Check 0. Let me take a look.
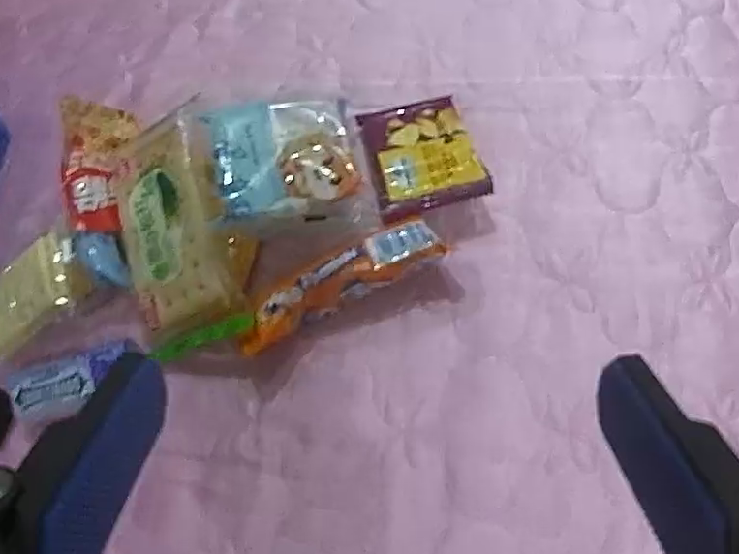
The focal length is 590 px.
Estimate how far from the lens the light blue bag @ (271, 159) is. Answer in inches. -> That's 10.9 inches.
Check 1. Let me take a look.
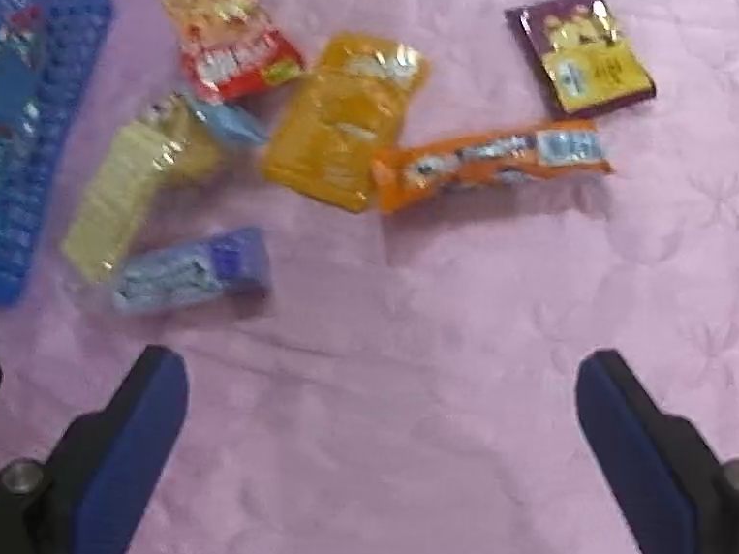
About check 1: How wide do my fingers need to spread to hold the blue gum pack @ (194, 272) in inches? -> 1.2 inches
